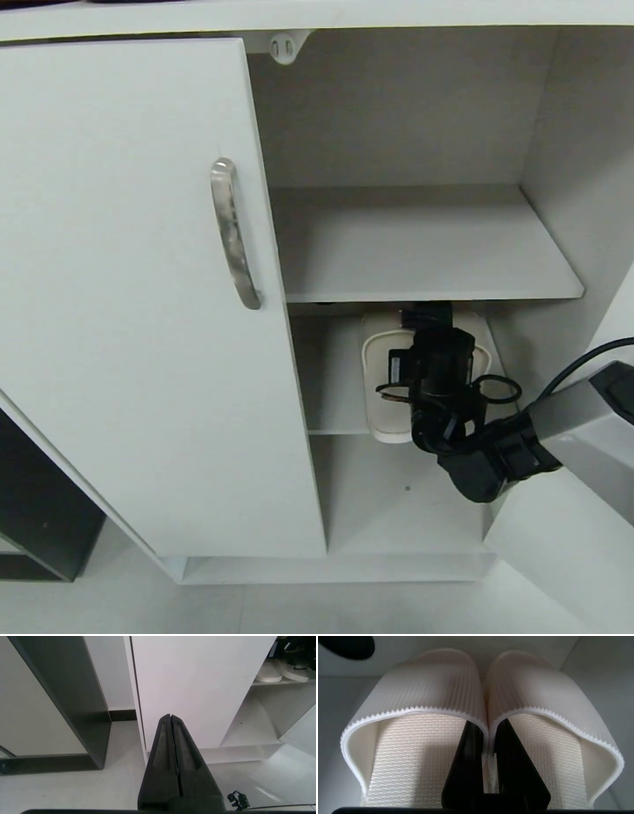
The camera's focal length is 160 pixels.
(1) From the camera, how far is the slippers seen at (x=276, y=672), in centimetres? Round it. Just the number.
Solution: 48
(2) Estimate depth: pixel (x=89, y=790). [centimetres] Round it. Just the number.
Solution: 68
(3) Give me the depth of pixel (x=35, y=718). [centimetres] Round it. Just the number.
Solution: 46
